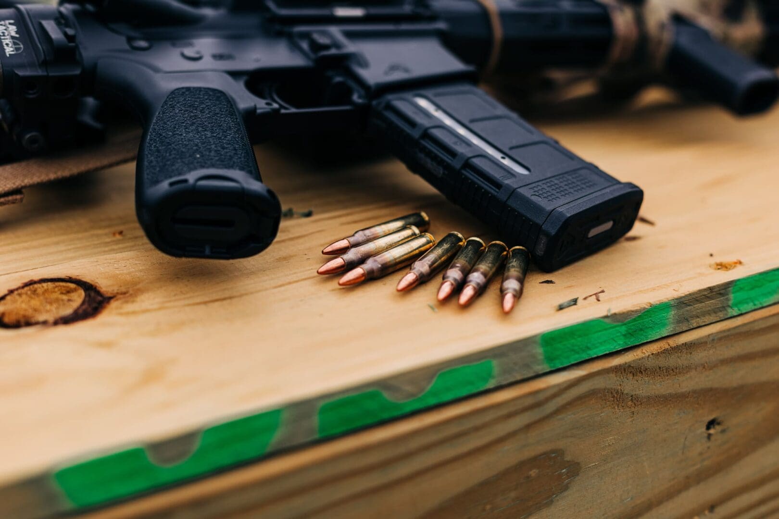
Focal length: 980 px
### Can you estimate how far the rifle cartridge at <379, 232> is from pixel <520, 337>?
about 10.0 centimeters

### Camera-to-pixel <520, 337> range?
about 38.8 centimeters

### Pixel <189, 217> vs the rifle cartridge at <379, 232>: is the first one farther from the camera?
nope

### Find the depth of pixel <463, 289>.
about 41.3 centimeters

### Check whether the distance from the camera to pixel <153, 311> exceeds 26 centimeters.
yep

